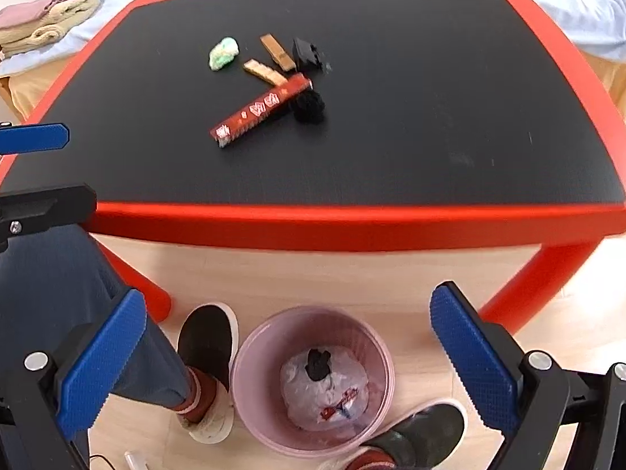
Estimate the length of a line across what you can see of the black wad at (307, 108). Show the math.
True size: about 2.8 cm
Edge pixels: (300, 93), (316, 124)
Size in the image = sqrt((316 - 300)^2 + (124 - 93)^2) = 35 px
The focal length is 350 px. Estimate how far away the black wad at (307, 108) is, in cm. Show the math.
Depth = focal length * true size / size in the image = 350 * 2.8 / 35 = 28.0 cm
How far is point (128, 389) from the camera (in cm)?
33.3
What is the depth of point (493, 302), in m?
0.466
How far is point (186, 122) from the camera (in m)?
0.310
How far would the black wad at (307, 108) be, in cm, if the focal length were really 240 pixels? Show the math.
Depth = focal length * true size / size in the image = 240 * 2.8 / 35 = 19.2 cm
